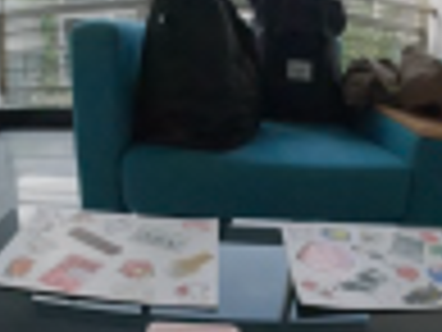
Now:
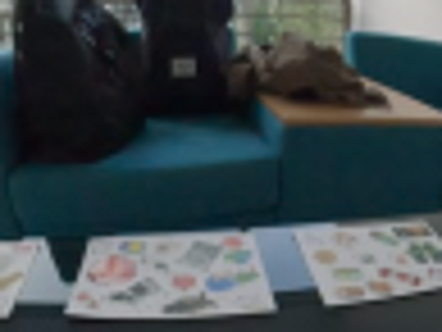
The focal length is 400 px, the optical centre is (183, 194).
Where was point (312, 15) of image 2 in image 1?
[384, 43]
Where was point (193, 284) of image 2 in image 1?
[417, 275]
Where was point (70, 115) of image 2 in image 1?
[205, 97]
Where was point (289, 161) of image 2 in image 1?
[420, 173]
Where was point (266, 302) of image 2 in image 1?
out of view
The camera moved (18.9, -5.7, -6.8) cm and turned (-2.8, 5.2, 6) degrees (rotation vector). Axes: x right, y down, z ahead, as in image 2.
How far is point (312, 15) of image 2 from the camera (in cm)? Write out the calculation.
In image 1: (384, 43)
Lens distortion: too large to triangulate
Depth ≈ 257.1 cm
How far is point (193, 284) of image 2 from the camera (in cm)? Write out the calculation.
In image 1: (417, 275)
Lens distortion: too large to triangulate
Depth ≈ 42.1 cm
